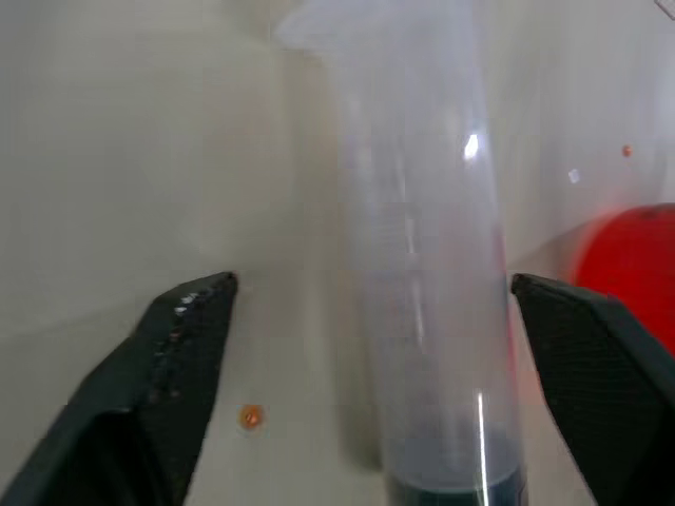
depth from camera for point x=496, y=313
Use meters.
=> ~0.105 meters.
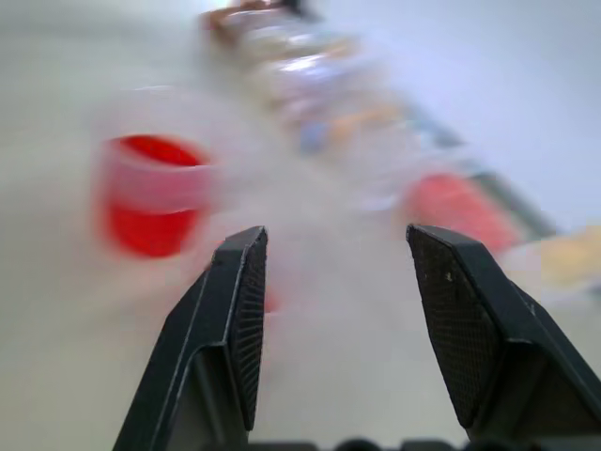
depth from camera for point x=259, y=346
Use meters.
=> ~0.080 meters.
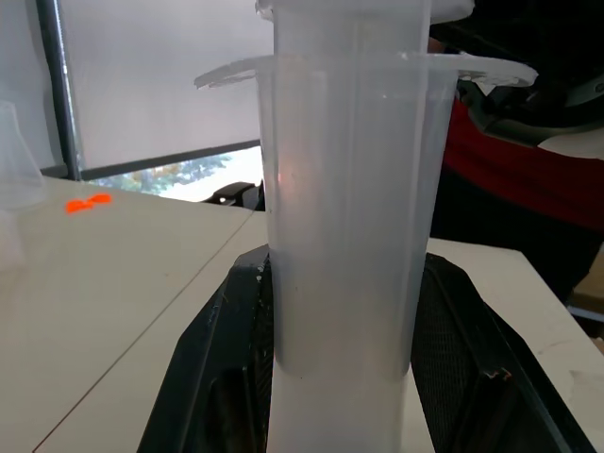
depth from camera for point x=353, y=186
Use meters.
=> ~0.069 meters.
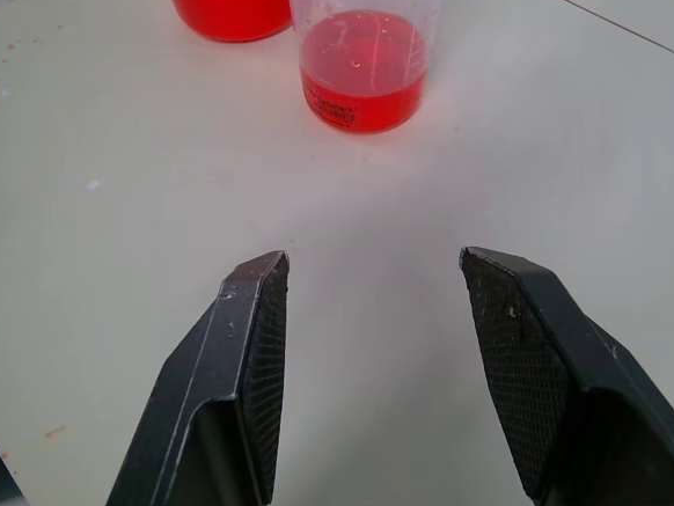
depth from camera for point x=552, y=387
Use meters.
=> ~0.063 meters.
